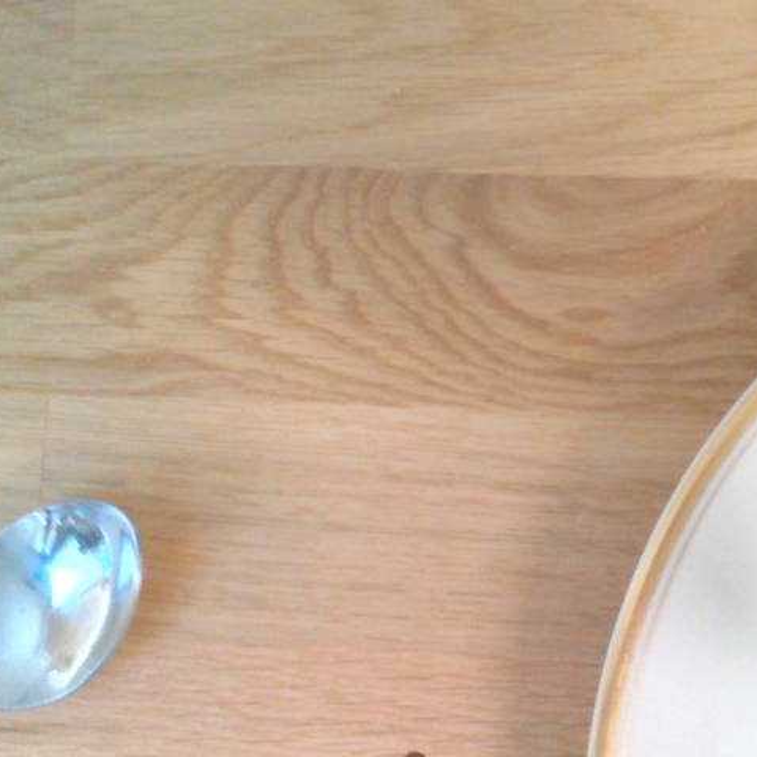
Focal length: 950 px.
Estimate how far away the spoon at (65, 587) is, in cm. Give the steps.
Physical size: about 3.7 cm
Edges: (65, 503), (65, 696)
Apparent size = 696 - 503 = 193 px
Distance from the camera = focal length * physical size / apparent size = 950 * 3.7 / 193 = 18.2 cm
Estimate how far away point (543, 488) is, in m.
0.20
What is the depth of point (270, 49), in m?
0.20
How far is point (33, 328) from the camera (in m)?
0.20
